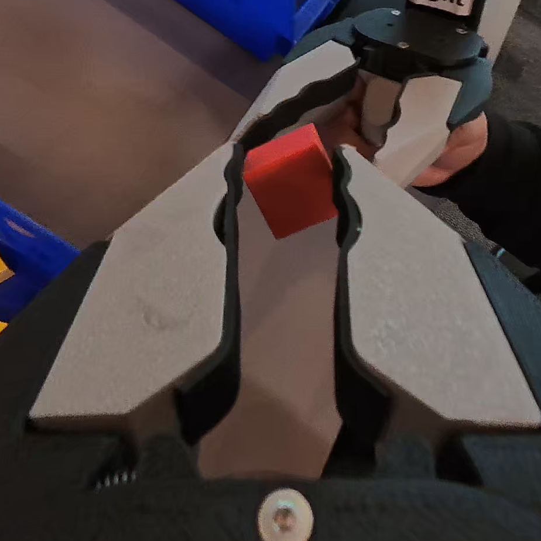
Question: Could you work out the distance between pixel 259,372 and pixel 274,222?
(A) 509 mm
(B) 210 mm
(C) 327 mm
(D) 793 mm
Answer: B

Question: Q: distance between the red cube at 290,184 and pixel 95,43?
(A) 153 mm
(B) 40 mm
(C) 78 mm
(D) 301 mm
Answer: D

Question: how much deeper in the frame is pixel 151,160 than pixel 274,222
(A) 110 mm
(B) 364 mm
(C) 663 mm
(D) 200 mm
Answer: D

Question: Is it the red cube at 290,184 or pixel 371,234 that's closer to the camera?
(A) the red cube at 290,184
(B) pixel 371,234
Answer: B

